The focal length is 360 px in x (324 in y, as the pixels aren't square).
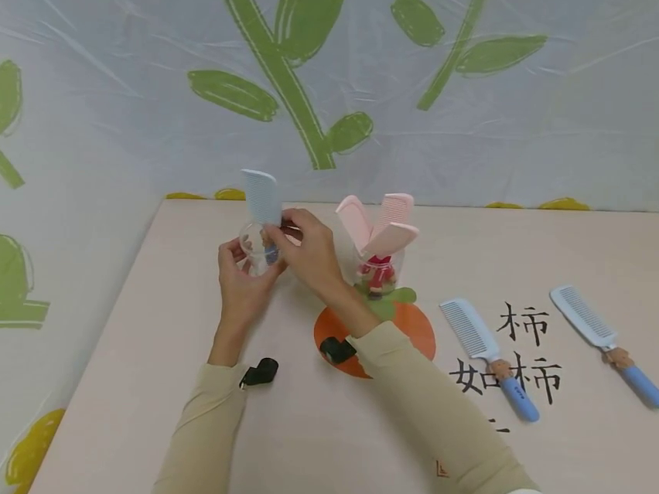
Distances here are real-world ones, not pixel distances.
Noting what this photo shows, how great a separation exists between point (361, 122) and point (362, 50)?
4.41 inches

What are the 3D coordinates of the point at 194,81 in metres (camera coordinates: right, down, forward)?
(-0.177, -0.239, 0.482)

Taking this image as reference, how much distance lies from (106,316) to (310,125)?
47.1 cm

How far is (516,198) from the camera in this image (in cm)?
64.3

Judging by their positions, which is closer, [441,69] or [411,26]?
[411,26]

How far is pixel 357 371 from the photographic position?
0.447 m

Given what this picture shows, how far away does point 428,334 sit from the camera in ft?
1.803

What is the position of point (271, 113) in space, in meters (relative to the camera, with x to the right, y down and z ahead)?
(-0.084, -0.215, 0.533)

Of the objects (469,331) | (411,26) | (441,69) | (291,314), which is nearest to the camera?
(411,26)

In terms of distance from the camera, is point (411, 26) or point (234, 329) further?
point (234, 329)

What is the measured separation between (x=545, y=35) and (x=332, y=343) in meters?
0.463

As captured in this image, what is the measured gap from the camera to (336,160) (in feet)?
1.972

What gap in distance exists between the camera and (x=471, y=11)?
374mm

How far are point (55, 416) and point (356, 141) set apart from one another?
0.612m

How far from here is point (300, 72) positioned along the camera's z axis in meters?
0.468

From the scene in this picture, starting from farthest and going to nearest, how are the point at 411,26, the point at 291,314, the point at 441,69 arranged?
1. the point at 291,314
2. the point at 441,69
3. the point at 411,26

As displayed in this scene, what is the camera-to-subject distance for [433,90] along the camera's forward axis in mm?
461

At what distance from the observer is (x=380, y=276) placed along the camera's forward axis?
564mm

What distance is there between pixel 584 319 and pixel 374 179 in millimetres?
405

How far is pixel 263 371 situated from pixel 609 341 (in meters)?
0.496

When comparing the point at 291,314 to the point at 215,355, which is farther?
the point at 291,314

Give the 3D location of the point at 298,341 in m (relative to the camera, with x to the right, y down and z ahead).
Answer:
(-0.048, 0.162, 0.571)

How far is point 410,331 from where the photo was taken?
1.819ft
